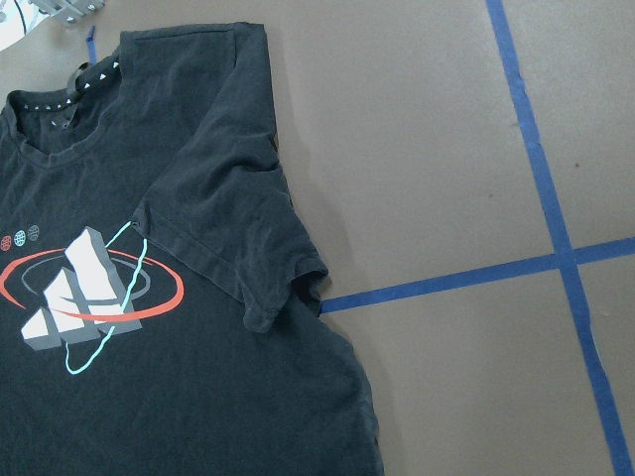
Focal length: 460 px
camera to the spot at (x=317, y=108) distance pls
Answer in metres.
The depth is 0.38 m.
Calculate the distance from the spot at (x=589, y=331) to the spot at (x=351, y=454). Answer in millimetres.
It comes to 175 mm.
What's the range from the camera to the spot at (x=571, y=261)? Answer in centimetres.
Looks like 29 cm.
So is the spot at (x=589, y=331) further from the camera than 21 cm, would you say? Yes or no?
Yes.
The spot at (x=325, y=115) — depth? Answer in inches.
That's 15 in.
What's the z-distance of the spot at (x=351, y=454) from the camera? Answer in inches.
13 in or so.
